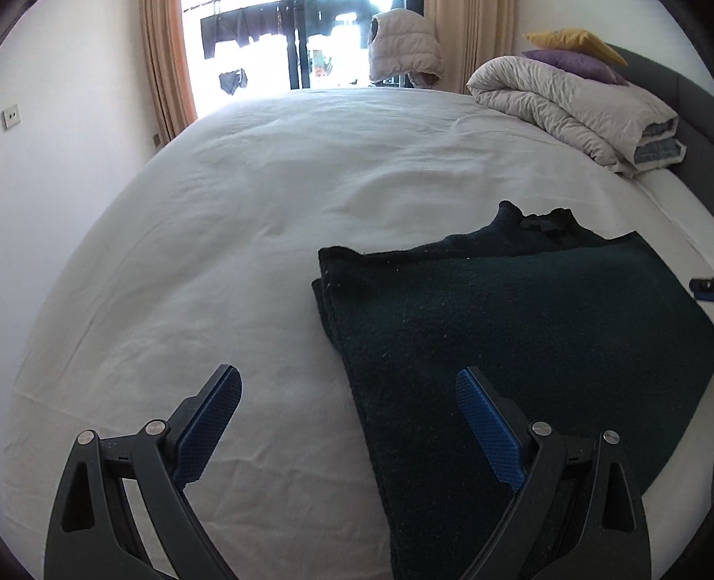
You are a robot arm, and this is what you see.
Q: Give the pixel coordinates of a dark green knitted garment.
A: (516, 324)
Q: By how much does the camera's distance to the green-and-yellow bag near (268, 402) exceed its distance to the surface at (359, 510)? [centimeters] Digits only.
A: not in the image
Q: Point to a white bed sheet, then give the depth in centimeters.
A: (228, 250), 24.8cm
